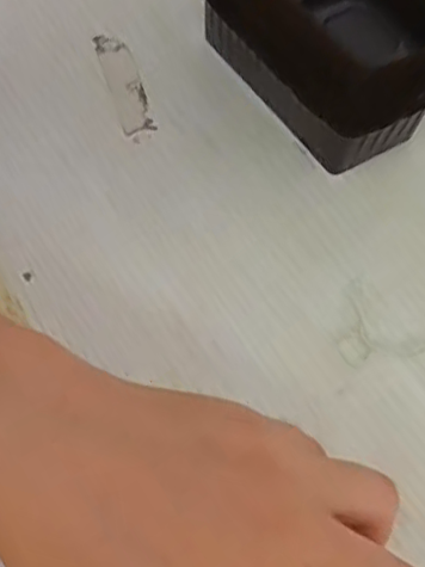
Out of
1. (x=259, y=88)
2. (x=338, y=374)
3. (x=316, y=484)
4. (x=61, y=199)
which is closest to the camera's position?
(x=316, y=484)

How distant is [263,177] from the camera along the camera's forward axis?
1.046 ft

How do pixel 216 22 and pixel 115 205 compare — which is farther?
pixel 216 22

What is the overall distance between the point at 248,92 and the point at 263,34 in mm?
27

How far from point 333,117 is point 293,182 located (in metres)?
0.034

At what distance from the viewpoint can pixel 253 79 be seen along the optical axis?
1.103ft

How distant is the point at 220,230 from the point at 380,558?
161mm

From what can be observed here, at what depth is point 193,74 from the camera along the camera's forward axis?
0.345m

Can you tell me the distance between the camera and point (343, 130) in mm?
300

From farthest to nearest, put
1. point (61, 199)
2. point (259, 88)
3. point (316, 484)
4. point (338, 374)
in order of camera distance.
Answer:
point (259, 88) > point (61, 199) > point (338, 374) > point (316, 484)

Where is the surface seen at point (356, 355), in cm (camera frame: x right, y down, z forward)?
(5.6, 2.8, 27.2)

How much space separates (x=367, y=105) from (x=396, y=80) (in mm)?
14

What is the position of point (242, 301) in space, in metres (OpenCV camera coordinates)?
(0.012, 0.007, 0.286)

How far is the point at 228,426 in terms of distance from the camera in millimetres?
186

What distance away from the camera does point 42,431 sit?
0.159 meters

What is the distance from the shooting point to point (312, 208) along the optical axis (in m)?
0.313

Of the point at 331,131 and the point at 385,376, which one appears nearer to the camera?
the point at 385,376

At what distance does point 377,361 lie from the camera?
27.1 cm

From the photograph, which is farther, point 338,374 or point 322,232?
point 322,232

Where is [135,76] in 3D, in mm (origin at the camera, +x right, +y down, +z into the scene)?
(-38, -101, 346)

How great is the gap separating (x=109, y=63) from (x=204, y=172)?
81 mm

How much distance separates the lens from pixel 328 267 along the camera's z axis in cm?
29.7

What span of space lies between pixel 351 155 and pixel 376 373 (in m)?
0.101
